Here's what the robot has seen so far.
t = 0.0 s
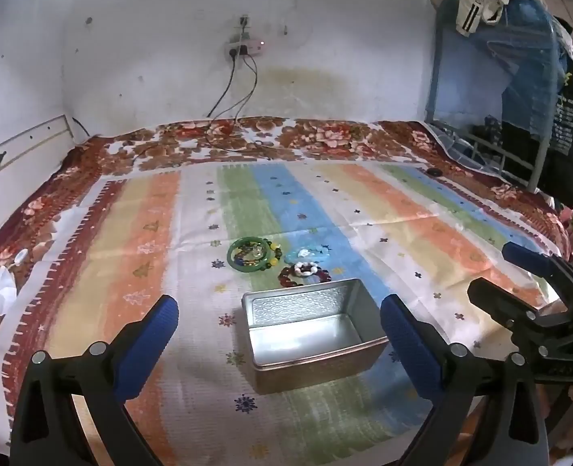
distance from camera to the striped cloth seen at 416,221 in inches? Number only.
22.4
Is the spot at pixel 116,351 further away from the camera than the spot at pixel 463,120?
Nope.
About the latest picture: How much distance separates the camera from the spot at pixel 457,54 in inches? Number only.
41.2
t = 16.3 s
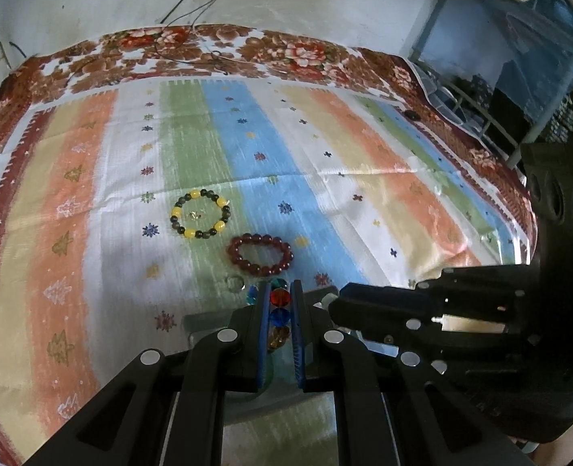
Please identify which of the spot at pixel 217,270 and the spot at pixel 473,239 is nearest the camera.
spot at pixel 217,270
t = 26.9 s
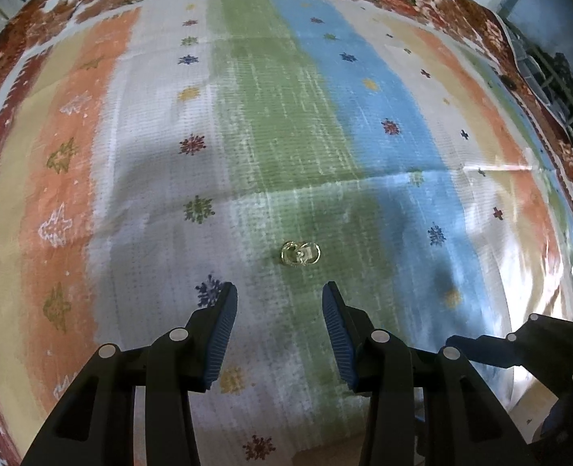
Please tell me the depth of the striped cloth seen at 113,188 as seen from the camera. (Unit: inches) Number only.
6.1
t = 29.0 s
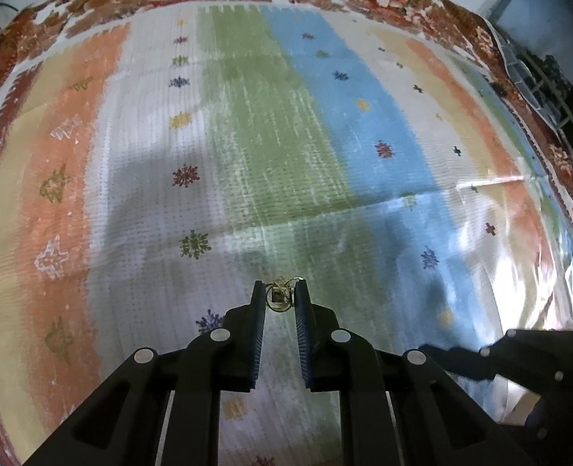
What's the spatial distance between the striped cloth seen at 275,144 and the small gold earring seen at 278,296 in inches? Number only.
5.4
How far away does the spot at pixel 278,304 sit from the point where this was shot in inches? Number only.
4.8
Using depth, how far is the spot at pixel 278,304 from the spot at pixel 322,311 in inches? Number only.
1.3
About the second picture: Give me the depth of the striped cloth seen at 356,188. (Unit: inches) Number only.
17.1
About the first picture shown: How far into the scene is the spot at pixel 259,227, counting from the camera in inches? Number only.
19.5
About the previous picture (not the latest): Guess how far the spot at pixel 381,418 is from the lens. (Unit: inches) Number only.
1.8
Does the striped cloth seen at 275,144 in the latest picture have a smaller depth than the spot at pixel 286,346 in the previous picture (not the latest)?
Nope.
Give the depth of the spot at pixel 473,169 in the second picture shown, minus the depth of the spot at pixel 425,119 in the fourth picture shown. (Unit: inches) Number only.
17.3
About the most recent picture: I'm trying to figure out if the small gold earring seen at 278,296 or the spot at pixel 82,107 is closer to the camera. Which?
small gold earring seen at 278,296
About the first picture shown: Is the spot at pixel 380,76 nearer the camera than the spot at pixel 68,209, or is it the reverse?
spot at pixel 68,209
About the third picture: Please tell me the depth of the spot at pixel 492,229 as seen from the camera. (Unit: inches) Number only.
8.6
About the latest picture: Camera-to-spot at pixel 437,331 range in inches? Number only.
7.1
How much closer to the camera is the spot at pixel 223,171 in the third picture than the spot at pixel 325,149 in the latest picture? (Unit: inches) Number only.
1.5
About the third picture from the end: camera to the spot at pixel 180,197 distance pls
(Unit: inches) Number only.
12.6
